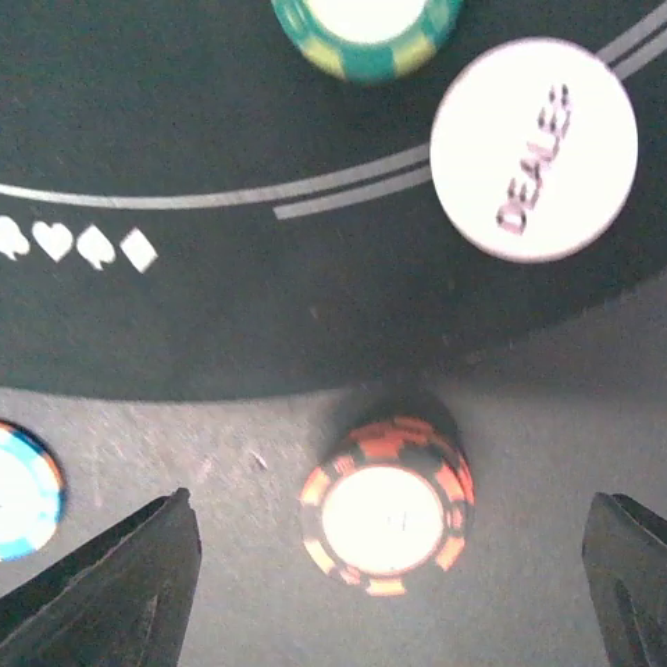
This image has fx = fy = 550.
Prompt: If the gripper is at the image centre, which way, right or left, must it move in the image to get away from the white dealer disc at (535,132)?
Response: left

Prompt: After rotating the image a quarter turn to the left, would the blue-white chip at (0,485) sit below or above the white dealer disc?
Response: below

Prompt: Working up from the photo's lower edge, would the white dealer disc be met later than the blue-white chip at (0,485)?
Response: yes

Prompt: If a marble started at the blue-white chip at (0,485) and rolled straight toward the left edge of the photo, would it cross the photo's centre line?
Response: no

